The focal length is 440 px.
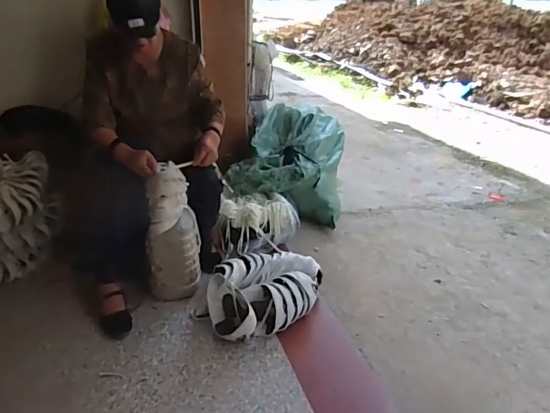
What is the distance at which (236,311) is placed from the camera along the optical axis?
4.374 feet

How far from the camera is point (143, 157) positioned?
1.365 m

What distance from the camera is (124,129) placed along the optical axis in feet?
5.063

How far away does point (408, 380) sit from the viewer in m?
1.273

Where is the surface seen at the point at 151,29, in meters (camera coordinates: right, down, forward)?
(-0.388, -0.554, 1.375)

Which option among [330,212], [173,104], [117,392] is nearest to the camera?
[117,392]

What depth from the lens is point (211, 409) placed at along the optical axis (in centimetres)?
114.5

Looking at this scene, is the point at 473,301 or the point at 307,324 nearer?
the point at 307,324

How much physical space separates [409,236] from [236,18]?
4.459 ft

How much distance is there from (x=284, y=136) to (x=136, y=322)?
1.243m

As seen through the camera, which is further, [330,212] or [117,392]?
[330,212]

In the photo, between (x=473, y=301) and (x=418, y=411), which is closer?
(x=418, y=411)

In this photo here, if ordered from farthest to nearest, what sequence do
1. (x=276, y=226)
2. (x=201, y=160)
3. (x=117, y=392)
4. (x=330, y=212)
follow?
(x=330, y=212), (x=276, y=226), (x=201, y=160), (x=117, y=392)

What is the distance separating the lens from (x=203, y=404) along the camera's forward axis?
1.159 m

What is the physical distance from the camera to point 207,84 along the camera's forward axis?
161.3cm

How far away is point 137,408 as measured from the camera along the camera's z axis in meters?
1.138

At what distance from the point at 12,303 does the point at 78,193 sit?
0.458 m

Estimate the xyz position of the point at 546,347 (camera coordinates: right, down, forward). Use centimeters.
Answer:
(94.5, 48.9, 152.4)

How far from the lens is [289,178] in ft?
6.451

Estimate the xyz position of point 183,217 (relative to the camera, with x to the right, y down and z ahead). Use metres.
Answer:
(-0.294, 0.035, 1.413)

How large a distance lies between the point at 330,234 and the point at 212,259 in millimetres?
600

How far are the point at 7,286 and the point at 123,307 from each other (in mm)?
499

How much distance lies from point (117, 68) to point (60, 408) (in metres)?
1.063
